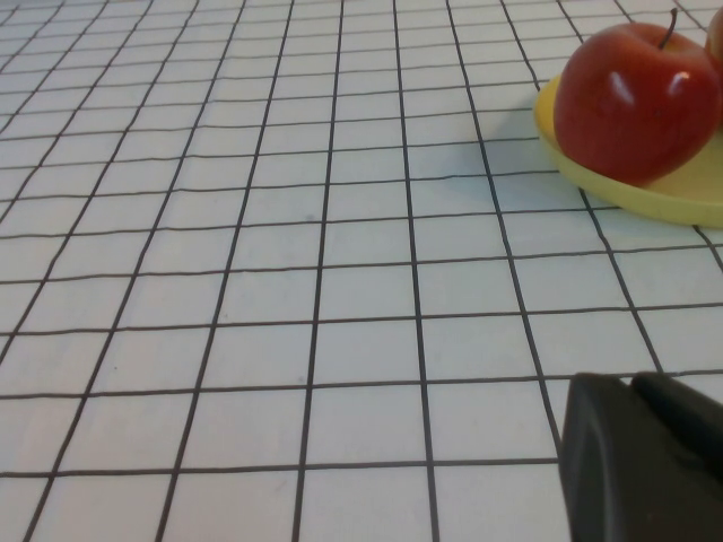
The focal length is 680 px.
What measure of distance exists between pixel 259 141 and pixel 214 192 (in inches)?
2.42

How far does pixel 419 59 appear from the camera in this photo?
1.728 ft

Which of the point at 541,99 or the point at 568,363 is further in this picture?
the point at 541,99

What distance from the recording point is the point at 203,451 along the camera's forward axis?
0.875 feet

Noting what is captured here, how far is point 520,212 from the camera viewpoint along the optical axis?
0.370m

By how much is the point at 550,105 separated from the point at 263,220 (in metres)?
0.190

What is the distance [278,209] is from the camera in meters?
0.388

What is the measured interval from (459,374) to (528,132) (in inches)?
8.18

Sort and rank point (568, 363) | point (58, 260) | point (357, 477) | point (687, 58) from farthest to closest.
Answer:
1. point (58, 260)
2. point (687, 58)
3. point (568, 363)
4. point (357, 477)

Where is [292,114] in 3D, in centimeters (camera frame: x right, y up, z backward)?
(-4.5, 11.5, -47.3)

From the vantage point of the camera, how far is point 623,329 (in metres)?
0.301

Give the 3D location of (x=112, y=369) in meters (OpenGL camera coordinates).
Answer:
(-0.108, -0.040, -0.303)

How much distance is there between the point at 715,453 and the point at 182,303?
0.279 meters

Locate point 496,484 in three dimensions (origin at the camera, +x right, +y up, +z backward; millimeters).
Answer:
(50, -74, -247)

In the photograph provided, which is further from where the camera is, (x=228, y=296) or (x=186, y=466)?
(x=228, y=296)

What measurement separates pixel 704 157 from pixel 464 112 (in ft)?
0.487

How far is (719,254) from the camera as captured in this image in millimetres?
333

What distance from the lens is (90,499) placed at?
0.255 m

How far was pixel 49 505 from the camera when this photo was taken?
25.4 cm

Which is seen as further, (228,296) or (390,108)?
(390,108)

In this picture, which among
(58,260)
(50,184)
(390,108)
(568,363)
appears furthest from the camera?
(390,108)

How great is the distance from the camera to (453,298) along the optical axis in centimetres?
32.3

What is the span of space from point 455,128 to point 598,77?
0.120m
